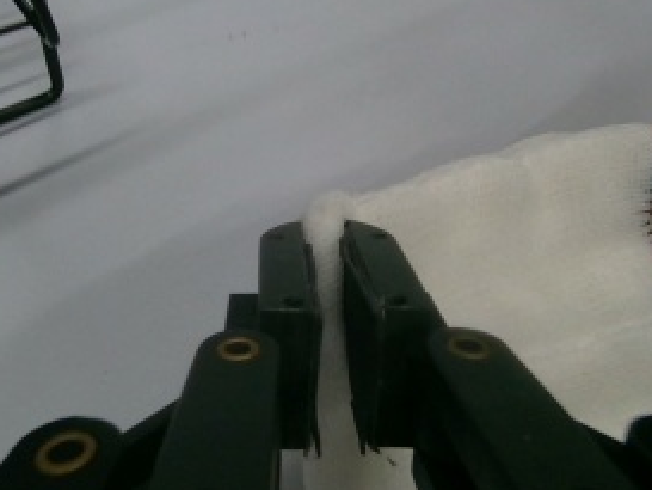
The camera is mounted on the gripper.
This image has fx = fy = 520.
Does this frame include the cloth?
yes
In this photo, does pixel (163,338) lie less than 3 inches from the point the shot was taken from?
no
